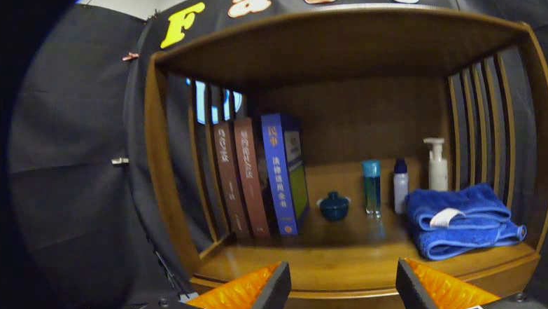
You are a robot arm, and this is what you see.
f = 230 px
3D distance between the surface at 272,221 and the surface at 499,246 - 42.1 cm
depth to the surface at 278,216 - 44.9 cm
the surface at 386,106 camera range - 50.6 cm
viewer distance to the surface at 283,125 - 44.6 cm
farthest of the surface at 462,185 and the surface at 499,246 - The surface at 462,185
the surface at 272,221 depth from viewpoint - 45.8 cm
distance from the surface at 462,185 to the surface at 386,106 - 29.8 cm
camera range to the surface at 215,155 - 46.1 cm
